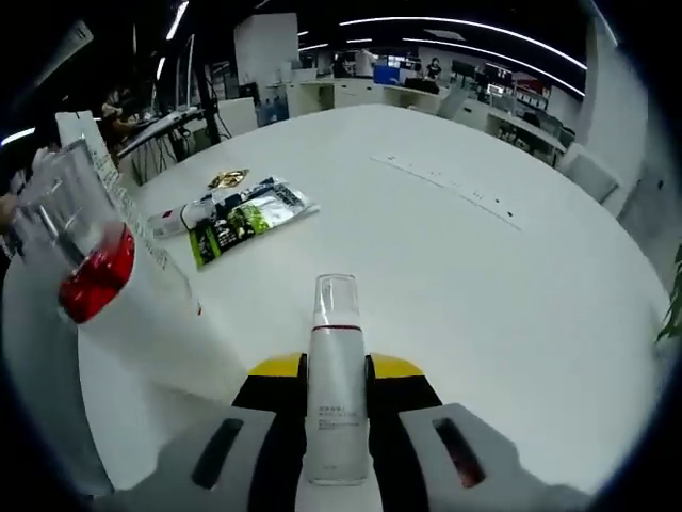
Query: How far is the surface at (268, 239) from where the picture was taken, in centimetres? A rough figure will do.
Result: approx. 24 cm
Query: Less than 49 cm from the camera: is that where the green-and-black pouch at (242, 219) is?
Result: yes
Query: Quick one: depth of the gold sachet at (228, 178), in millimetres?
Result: approx. 356 mm
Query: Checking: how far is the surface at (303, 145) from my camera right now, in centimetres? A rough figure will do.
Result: approx. 44 cm
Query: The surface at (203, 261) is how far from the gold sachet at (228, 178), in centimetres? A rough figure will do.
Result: approx. 21 cm
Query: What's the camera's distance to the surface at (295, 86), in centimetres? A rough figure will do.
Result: approx. 276 cm
